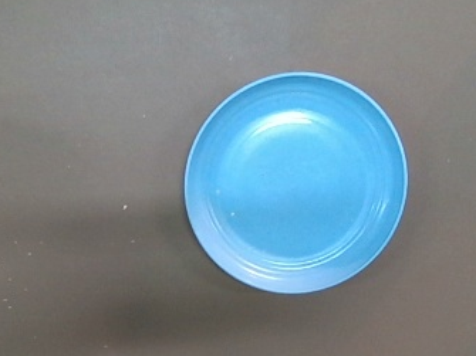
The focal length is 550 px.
Edge to edge, the blue plate spans 199 millimeters.
